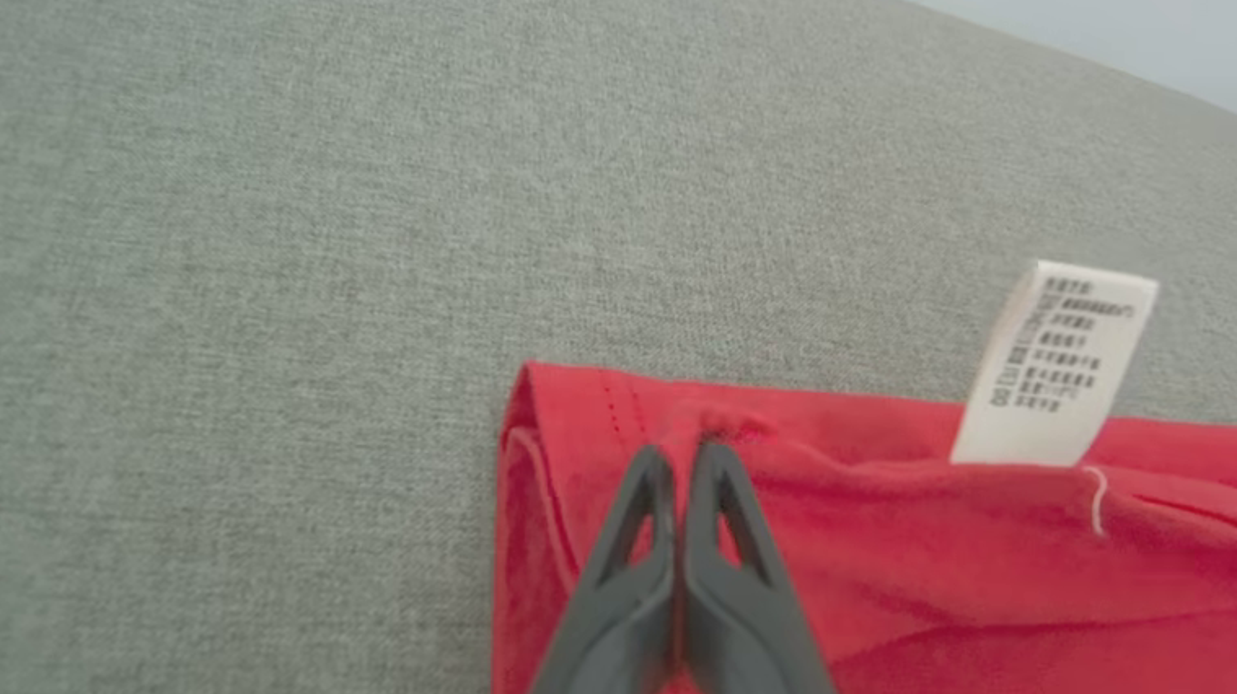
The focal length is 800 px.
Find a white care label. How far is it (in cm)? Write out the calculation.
Location: (1068, 329)
Edge pixels: (1016, 463), (1091, 269)
Size in pixels = √((1091 - 1016)² + (463 - 269)²) = 208 px
Real size ≈ 3.1 cm
Distance from the camera = focal length × real size / size in pixels = 800 × 3.1 / 208 = 11.9 cm
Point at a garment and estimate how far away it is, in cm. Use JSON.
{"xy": [1175, 644], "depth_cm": 17.2}
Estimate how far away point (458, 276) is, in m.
0.162
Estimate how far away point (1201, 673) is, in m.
0.171
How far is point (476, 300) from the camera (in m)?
0.160
